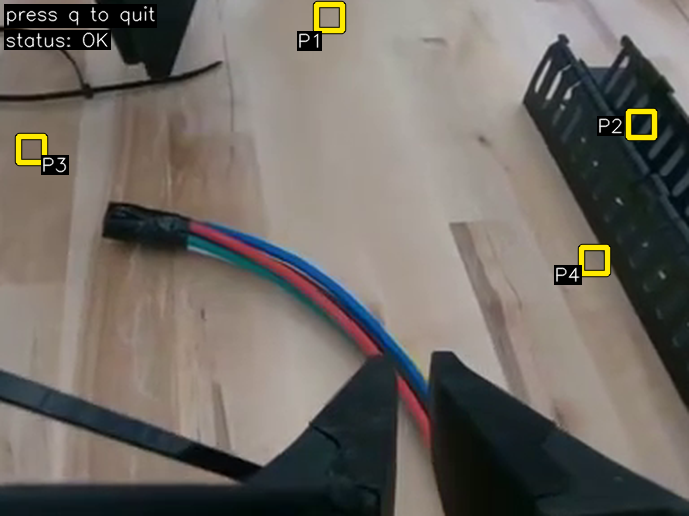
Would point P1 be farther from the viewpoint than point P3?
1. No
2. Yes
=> 2
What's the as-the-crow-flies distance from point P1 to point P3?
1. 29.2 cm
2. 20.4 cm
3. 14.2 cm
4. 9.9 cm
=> 2
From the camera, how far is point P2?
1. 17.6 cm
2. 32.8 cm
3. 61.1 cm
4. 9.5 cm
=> 2
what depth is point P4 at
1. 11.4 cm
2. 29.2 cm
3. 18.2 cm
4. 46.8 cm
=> 2
